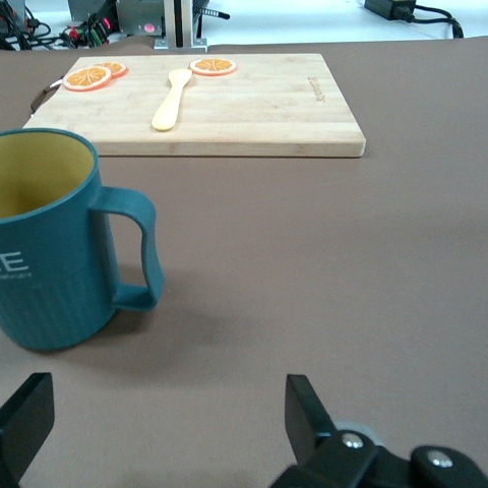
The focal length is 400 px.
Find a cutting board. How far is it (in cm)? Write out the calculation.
Location: (280, 106)
Endpoints: (46, 103), (348, 105)
Size in the image = √((348 - 46)² + (105 - 103)²) = 302 px
Real size ≈ 32.4 cm
Distance from the camera = focal length · real size / size in the image = 400 · 32.4 / 302 = 42.9 cm
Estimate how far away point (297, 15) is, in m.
0.76
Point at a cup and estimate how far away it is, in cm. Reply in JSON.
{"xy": [18, 203], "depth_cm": 23.7}
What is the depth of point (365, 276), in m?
0.26
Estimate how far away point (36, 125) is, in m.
0.40
